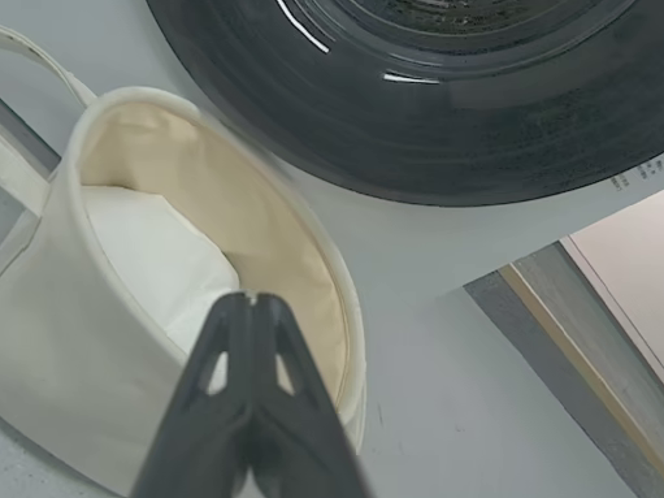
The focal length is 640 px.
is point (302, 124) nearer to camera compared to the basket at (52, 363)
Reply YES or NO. NO
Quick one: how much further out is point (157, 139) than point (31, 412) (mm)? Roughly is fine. 75 mm
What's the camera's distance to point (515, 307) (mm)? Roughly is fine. 1419 mm
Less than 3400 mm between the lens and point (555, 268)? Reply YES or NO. YES
